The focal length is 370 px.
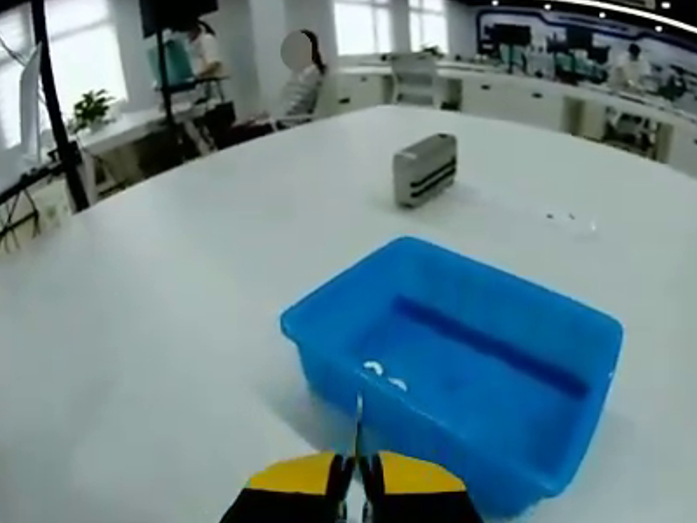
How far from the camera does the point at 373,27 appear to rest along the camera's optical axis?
5.114 meters

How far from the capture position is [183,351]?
0.833 ft

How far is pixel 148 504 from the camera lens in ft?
0.488

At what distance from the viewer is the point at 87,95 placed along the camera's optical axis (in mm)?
2216

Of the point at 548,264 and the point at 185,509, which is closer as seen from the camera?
the point at 185,509

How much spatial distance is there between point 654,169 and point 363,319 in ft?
2.565

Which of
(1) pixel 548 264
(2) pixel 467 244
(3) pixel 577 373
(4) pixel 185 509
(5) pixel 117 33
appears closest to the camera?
(4) pixel 185 509

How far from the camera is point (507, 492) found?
0.423 ft

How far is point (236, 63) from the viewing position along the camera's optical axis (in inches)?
163.89

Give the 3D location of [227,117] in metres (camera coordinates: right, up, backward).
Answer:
(-0.879, 1.051, -2.442)

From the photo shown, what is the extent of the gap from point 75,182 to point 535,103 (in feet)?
8.393

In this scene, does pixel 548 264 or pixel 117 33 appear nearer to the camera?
pixel 548 264

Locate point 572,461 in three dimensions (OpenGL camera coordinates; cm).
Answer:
(9.0, -7.9, -11.1)

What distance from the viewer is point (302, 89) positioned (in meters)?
2.077

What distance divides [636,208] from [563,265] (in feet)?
0.848

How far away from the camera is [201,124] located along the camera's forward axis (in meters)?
2.148

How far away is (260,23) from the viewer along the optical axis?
11.700 ft

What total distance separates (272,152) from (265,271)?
44.0cm

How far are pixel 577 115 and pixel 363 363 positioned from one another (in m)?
3.077

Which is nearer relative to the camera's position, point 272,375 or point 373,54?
point 272,375

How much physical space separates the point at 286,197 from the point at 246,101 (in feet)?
15.252

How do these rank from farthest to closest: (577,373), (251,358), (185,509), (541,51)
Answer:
(541,51) → (251,358) → (577,373) → (185,509)

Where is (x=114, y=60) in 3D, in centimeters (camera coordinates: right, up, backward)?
(-267.1, 233.4, -312.5)
